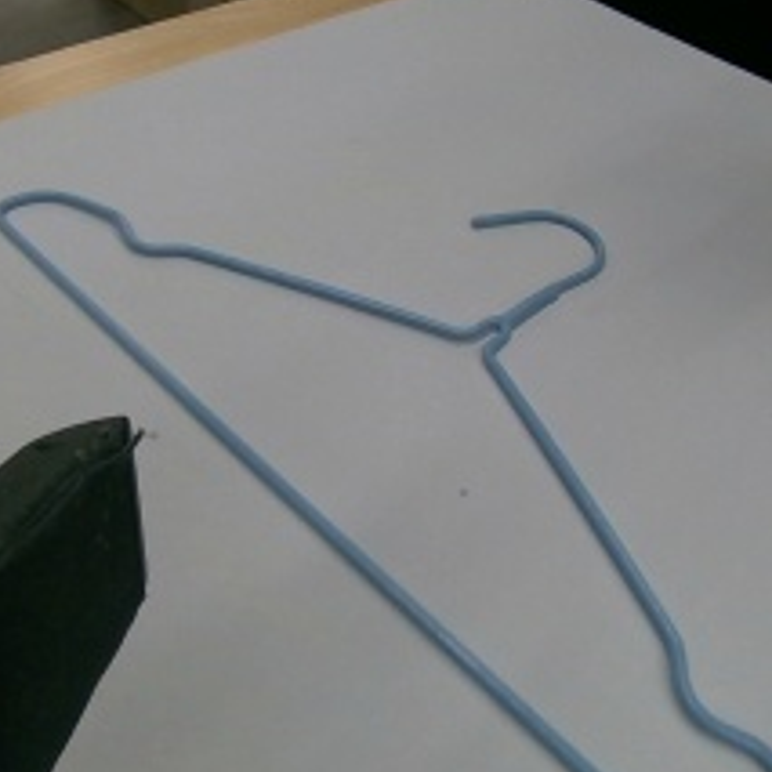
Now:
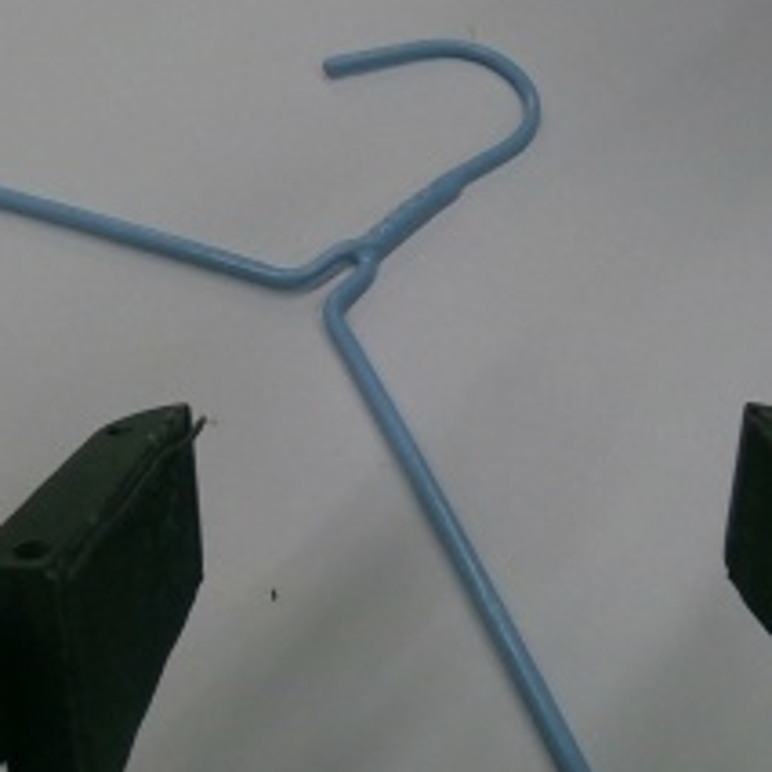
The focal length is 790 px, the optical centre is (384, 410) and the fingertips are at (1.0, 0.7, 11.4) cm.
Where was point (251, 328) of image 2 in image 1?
[439, 361]
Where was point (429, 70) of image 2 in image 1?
[535, 228]
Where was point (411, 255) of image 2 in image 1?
[532, 329]
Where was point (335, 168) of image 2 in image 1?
[482, 277]
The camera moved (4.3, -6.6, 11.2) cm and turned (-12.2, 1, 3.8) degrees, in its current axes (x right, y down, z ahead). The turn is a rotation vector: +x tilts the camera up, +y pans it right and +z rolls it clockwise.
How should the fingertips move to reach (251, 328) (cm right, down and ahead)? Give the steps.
Match in image 1: (439, 361)
Lens distortion: small
Corrected for the turn = (439, 361) rotated by (12.2, -1, -3.8) degrees = (418, 184)
Parallax in x = 418 - 251 = 167 px
Pixels from centre = 418 - 384 = 34 px
Depth = (focal length · move right - pixels from centre · move ahead) / parallax = (790 · 4.3 - 34 · 11.2) / 167 = (3397 - 380.8) / 167 = 3016.2 / 167 = 18.1 cm
Right of the camera = (x - centre x) · depth / focal length = (251 - 384) · 18.1 / 790 = -3.0 cm
Down from the camera = (y - centre y) · depth / focal length = (328 - 410) · 18.1 / 790 = -1.9 cm
Offset = (right, down, depth) - fingertips = (-3.0, -1.9, 18.1) - (1.0, 0.7, 11.4) = (-4.0, -2.6, 6.7) cm
Between the fingers? no
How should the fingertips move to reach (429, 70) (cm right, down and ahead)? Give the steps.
Match in image 1: (535, 228)
Lens distortion: small
Corrected for the turn = (535, 228) rotated by (12.2, -1, -3.8) degrees = (513, 29)
Parallax in x = 513 - 429 = 84 px
Pixels from centre = 513 - 384 = 129 px
Depth = (focal length · move right - pixels from centre · move ahead) / parallax = (790 · 4.3 - 129 · 11.2) / 84 = (3397 - 1444.8) / 84 = 1952.2 / 84 = 23.2 cm
Right of the camera = (x - centre x) · depth / focal length = (429 - 384) · 23.2 / 790 = 1.3 cm
Down from the camera = (y - centre y) · depth / focal length = (70 - 410) · 23.2 / 790 = -10.0 cm
Offset = (right, down, depth) - fingertips = (1.3, -10.0, 23.2) - (1.0, 0.7, 11.4) = (0.3, -10.7, 11.8) cm
Between the fingers? no
